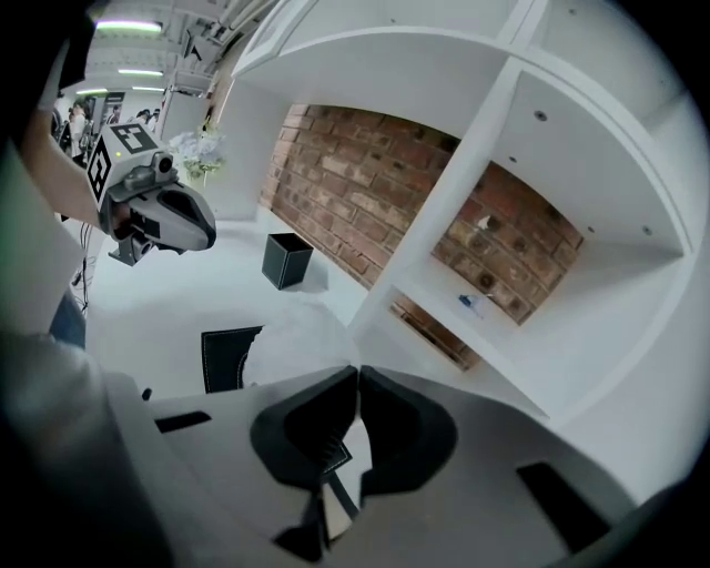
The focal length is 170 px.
Prompt: Pixel x=377, y=292 is how far from the camera, in cm? No need to be exact.
Response: Around 17 cm

Prompt: Estimate the camera's range to pixel x=350, y=163. Report lengths in cm. No need to be exact.
Response: Around 46 cm

Prompt: At what distance from the camera does pixel x=340, y=225 appear, in cm? No need to be exact.
Response: Around 53 cm

Prompt: Compute the depth of pixel x=282, y=217 in camera coordinates. Report lengths in cm. No need to be exact.
Response: Around 68 cm

